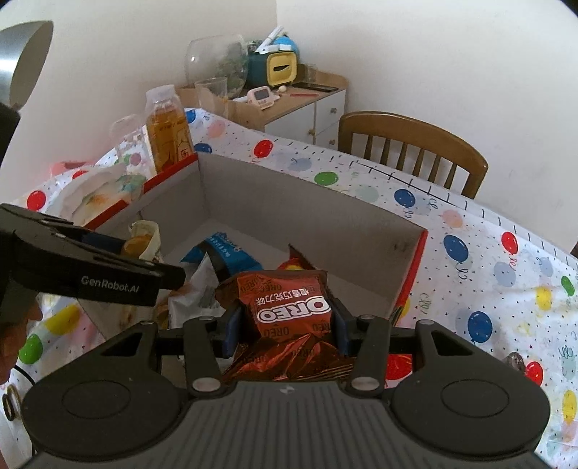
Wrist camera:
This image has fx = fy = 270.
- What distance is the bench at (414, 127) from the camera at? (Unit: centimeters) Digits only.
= 64
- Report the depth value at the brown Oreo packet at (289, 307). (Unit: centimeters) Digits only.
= 12
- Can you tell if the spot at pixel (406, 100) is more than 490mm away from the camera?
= yes
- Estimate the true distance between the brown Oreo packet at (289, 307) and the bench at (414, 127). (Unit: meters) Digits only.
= 0.71
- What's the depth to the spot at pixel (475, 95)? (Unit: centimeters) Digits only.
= 70
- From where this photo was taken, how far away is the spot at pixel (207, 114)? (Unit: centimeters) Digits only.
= 53
